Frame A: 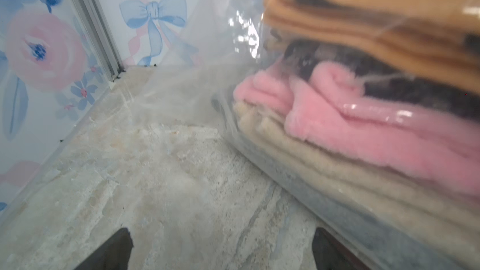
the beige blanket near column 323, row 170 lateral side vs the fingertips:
Right
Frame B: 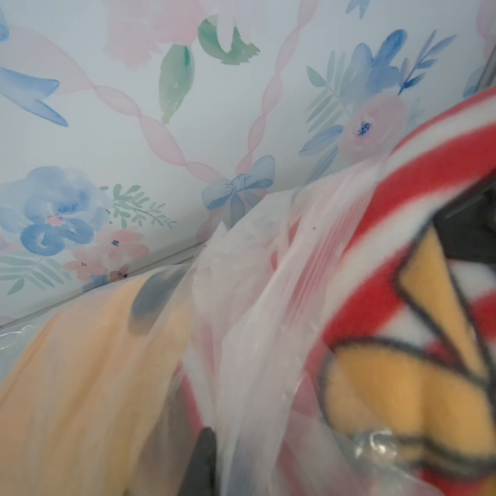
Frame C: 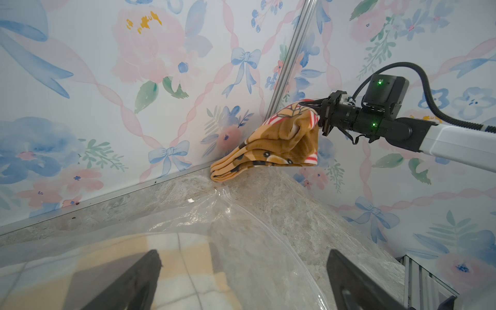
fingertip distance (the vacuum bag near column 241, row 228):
449 mm
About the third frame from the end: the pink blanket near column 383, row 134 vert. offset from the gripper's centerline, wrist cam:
Up by 31 mm
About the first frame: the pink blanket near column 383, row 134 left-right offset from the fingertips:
Right by 98 mm
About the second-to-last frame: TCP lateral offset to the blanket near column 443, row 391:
Right by 92 mm
